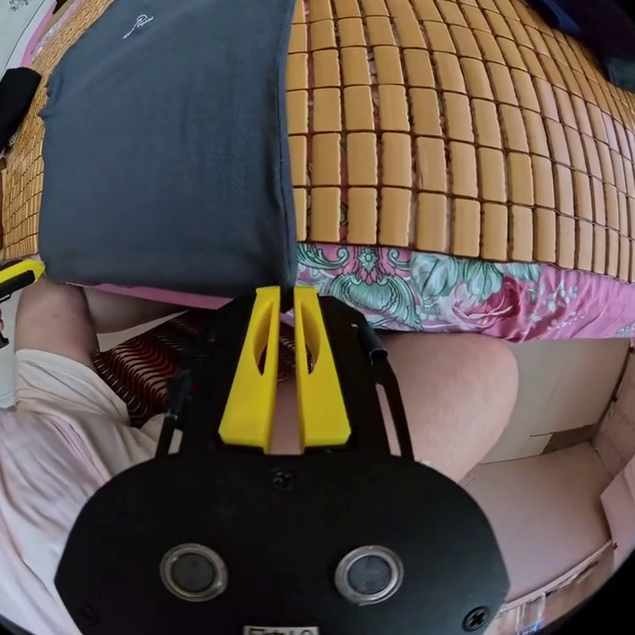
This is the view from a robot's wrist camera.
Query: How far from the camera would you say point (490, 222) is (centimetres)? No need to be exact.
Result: Estimated at 16 cm.
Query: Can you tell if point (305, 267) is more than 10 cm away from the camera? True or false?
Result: True.
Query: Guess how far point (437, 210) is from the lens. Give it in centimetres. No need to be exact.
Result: About 17 cm.
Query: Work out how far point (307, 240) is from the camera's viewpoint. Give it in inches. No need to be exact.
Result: About 8 in from the camera.
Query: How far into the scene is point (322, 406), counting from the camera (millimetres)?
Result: 70 mm, roughly.
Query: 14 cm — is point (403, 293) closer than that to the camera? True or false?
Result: False.
